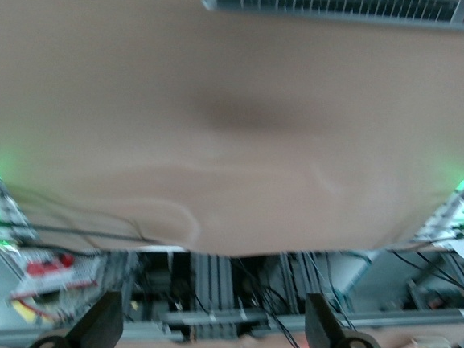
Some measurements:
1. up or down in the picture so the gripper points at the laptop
up
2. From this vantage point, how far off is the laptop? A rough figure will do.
337 millimeters
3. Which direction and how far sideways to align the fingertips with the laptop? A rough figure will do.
122 millimeters to the right
